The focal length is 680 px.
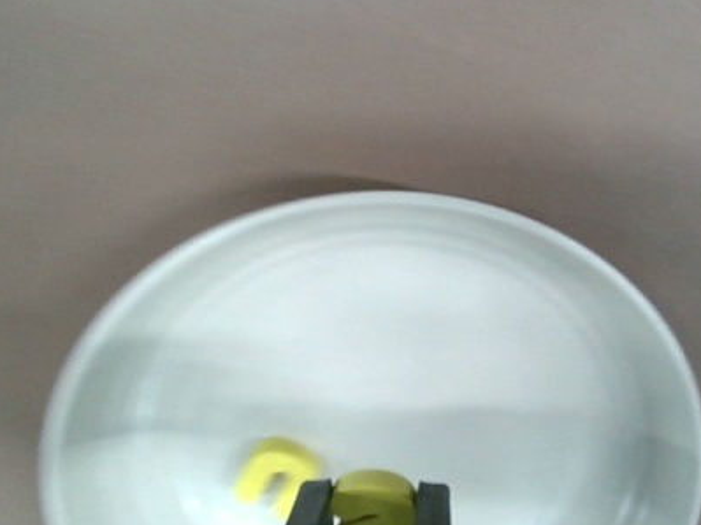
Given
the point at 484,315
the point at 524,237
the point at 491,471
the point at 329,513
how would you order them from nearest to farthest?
the point at 329,513 → the point at 524,237 → the point at 484,315 → the point at 491,471

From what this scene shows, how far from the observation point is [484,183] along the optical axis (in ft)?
0.650

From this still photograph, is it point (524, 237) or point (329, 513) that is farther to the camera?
point (524, 237)

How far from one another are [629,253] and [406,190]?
72 mm

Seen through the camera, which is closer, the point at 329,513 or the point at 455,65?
the point at 329,513

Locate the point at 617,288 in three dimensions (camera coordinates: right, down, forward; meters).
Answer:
(0.074, 0.007, 0.182)

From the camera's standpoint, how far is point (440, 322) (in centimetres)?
20.6

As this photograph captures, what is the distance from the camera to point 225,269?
193 mm

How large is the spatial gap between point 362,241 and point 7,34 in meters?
0.109

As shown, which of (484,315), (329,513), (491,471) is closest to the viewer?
(329,513)

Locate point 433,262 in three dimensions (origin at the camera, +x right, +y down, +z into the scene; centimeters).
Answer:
(2.4, 0.0, 19.7)

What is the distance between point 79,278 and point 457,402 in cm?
12.2

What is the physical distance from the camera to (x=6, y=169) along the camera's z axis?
20.3cm

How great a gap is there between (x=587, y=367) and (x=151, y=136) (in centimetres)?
14.6

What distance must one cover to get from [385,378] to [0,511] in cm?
14.2

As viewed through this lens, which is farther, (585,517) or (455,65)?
(585,517)

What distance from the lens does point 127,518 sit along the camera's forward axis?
22.5 centimetres

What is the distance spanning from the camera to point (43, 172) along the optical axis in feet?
0.665

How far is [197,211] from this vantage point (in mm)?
204

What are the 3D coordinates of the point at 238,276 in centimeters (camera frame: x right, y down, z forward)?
(-3.1, 0.4, 19.7)

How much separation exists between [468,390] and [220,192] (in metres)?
0.097

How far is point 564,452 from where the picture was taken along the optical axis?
0.721 ft

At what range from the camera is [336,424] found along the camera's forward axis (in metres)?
0.220
